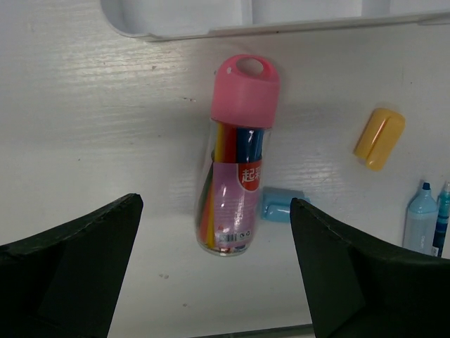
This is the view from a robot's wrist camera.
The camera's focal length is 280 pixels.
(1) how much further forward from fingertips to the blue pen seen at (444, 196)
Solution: about 5.5 cm
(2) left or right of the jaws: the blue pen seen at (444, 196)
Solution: right
